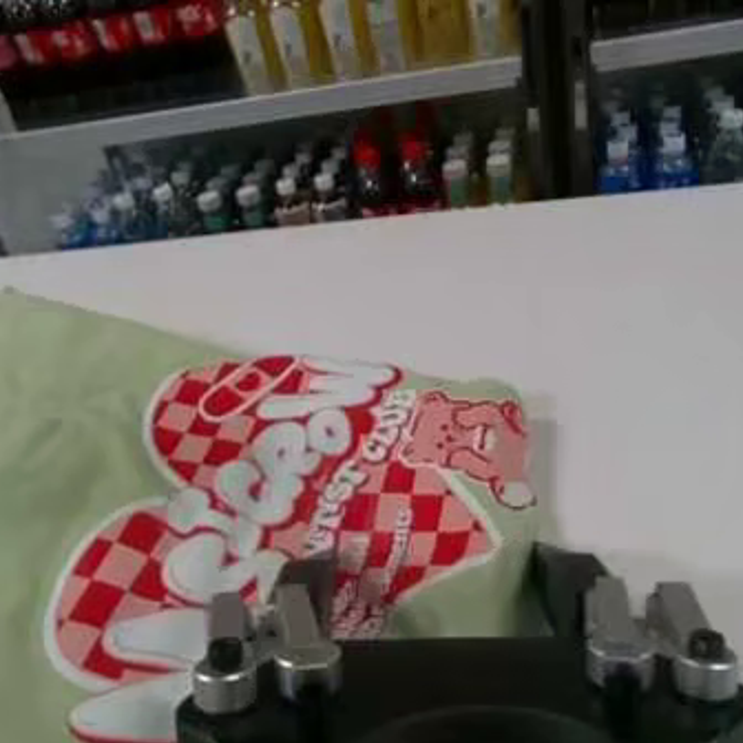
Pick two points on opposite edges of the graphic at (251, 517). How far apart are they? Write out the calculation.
True span ≈ 16.6 cm
Endpoints: (45, 633), (462, 400)
Span in the image = √((462 - 45)² + (633 - 400)²) = 478 px
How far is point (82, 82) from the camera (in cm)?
118.2
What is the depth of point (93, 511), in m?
0.28
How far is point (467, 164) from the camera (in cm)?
118.7
